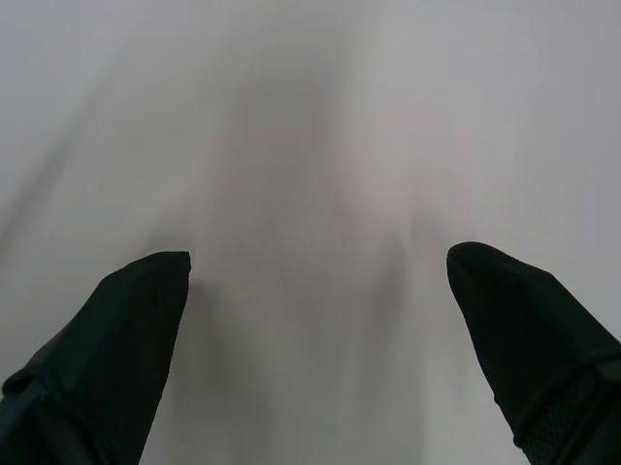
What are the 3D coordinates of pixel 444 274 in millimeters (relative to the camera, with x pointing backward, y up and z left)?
(-115, -13, -42)

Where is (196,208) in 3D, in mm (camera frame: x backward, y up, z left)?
(-115, 7, 33)

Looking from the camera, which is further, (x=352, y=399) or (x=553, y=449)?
(x=352, y=399)

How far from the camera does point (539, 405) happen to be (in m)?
0.06

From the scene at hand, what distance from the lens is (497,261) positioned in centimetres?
8.1

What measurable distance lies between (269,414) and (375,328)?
0.04 m

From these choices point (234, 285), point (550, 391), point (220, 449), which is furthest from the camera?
point (234, 285)

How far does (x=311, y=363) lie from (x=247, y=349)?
0.056ft

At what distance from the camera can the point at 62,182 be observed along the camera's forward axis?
0.376 feet

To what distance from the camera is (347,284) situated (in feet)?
0.36

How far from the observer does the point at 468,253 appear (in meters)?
0.09

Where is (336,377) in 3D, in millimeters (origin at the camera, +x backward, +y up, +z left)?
(-100, -38, -8)

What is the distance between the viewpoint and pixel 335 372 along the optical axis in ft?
0.33

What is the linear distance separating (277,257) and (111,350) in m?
0.06

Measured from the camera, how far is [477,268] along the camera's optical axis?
0.08m

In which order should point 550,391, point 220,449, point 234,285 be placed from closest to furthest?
point 550,391 → point 220,449 → point 234,285

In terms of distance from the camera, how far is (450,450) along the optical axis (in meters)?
0.09

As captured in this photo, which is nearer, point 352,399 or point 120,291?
point 120,291

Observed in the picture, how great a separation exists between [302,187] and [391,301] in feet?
0.15

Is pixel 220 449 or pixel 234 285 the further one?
pixel 234 285

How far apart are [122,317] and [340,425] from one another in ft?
0.20

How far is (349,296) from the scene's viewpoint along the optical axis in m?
0.11

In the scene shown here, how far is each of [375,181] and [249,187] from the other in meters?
0.04
